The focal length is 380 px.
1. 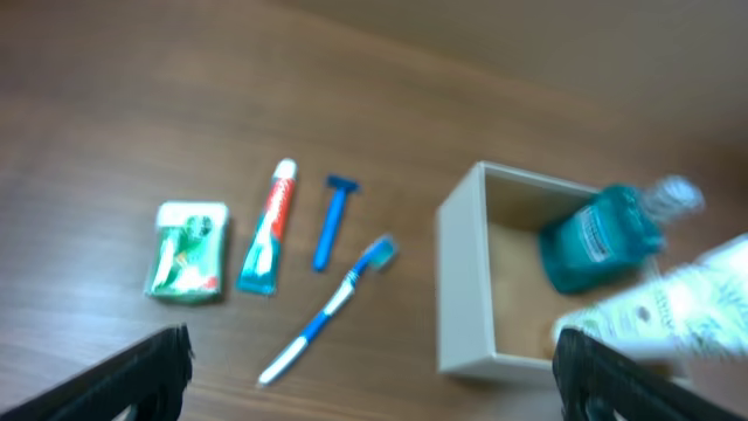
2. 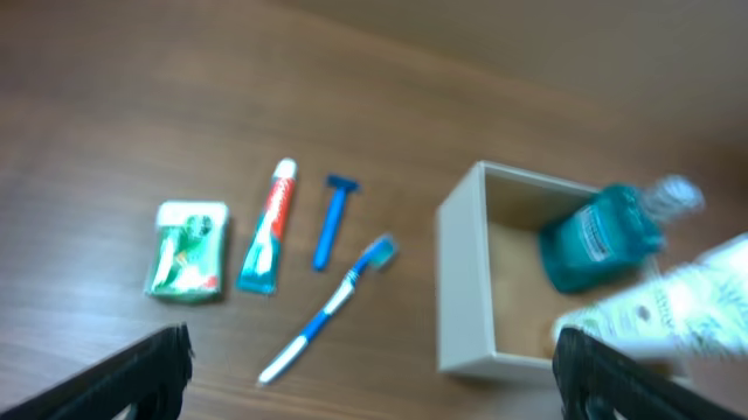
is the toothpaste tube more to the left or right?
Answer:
Left.
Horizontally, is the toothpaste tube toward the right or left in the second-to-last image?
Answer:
Left.
